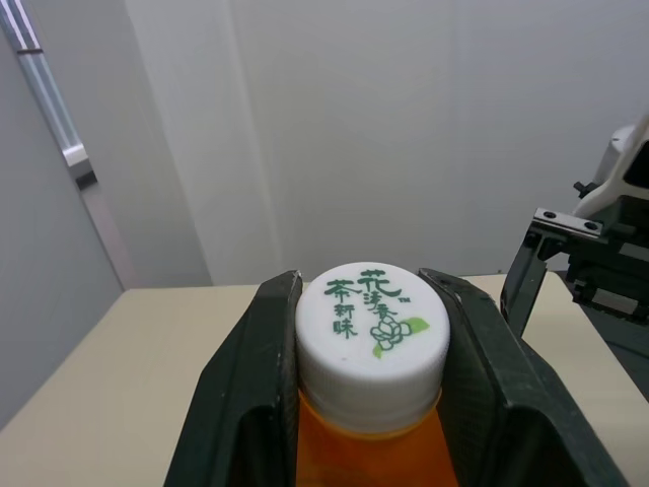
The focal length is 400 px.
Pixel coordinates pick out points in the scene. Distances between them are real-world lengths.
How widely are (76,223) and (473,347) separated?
865mm

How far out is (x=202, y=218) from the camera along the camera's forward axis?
0.788 metres

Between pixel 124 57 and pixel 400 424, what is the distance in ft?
2.373

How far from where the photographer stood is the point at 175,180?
72.3 centimetres

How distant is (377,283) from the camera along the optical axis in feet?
0.282

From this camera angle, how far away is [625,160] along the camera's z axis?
155 mm

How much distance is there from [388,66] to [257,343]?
847 millimetres

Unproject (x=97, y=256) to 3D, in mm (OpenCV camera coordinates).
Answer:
(-470, 24, 811)

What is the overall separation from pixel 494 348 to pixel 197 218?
0.762 m

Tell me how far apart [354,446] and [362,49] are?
0.847 m

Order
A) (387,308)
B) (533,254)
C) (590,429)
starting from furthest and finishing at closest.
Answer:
1. (533,254)
2. (387,308)
3. (590,429)

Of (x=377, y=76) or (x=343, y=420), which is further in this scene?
(x=377, y=76)

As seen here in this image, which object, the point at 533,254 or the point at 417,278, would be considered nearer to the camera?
the point at 417,278

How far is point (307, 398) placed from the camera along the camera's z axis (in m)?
0.078

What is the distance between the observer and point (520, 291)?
0.552ft

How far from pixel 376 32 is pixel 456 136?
26.9cm

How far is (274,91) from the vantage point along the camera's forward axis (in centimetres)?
84.4

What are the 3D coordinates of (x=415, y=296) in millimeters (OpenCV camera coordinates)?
(18, 11, 82)

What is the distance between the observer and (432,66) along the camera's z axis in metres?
0.805

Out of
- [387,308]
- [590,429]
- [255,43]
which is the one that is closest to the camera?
[590,429]

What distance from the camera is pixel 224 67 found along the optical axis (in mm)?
827

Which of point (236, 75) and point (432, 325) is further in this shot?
point (236, 75)

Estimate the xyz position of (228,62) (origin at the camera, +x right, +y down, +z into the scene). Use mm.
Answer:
(-204, -379, 823)
